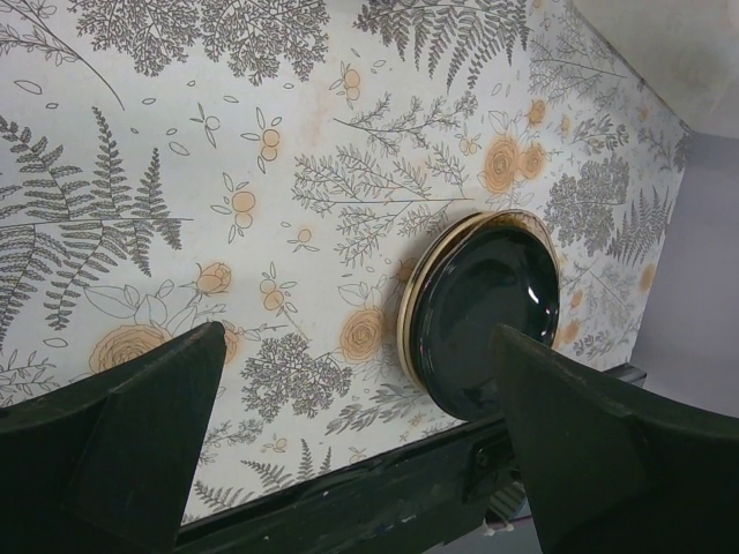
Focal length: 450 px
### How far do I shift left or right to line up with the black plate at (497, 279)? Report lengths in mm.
106 millimetres to the right

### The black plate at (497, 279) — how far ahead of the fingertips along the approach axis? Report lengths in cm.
14.3 centimetres

